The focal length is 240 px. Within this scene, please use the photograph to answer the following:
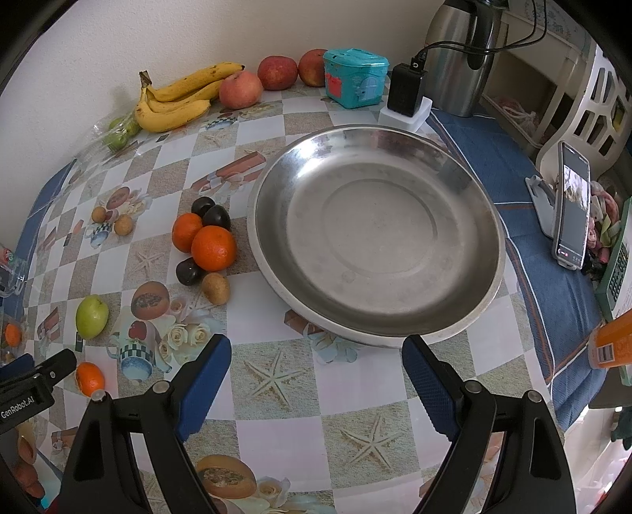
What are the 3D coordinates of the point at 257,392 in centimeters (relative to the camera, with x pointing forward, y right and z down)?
(16.7, -4.4, 9.2)

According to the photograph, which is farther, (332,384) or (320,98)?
(320,98)

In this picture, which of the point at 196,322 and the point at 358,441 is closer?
the point at 358,441

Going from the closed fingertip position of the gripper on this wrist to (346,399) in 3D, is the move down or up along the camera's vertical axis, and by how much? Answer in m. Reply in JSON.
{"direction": "down", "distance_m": 0.059}

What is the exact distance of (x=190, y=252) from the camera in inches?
8.24

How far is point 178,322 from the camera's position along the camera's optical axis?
190 mm

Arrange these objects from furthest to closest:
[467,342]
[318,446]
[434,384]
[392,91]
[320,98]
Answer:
[320,98]
[392,91]
[467,342]
[318,446]
[434,384]

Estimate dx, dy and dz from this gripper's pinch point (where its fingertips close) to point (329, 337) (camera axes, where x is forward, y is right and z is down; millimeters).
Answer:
(54, 10, 14)

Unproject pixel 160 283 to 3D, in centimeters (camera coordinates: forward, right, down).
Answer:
(20.6, -15.4, 1.1)

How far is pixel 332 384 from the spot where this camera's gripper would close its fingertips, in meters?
0.063

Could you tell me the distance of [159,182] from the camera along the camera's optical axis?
0.869 ft

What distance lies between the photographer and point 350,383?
16.7cm

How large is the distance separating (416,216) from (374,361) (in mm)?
146

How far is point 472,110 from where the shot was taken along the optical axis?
0.313 m

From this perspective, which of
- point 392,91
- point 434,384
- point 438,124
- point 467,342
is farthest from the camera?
point 438,124

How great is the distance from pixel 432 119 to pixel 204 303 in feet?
1.358

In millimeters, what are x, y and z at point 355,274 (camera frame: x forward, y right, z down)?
(202, 34, 2)

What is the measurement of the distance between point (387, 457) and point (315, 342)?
111mm

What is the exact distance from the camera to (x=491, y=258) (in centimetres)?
17.4

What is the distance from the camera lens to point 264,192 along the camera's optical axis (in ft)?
0.680

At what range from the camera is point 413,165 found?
244 millimetres

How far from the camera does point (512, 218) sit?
22.3 cm

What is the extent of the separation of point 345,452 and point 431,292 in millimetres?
149

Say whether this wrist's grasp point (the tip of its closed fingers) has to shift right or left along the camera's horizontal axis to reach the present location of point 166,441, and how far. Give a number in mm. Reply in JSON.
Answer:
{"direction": "left", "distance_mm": 42}

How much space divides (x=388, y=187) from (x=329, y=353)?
7.01 inches

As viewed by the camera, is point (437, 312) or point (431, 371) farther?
point (437, 312)

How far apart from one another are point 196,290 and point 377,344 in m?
0.160
